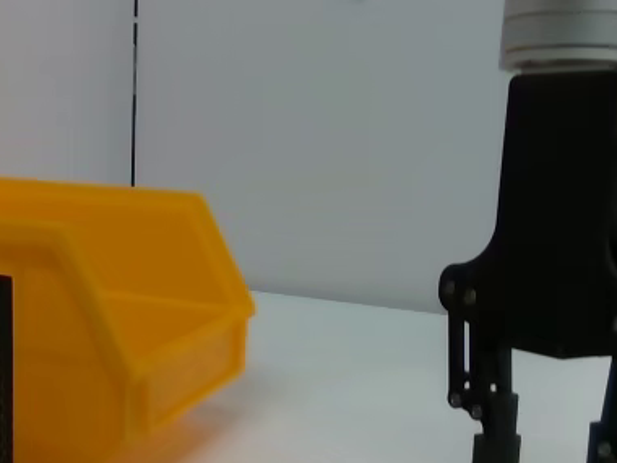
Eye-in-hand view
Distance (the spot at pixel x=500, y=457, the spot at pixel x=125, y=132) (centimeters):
57
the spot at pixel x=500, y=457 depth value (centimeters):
39
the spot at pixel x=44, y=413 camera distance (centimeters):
43
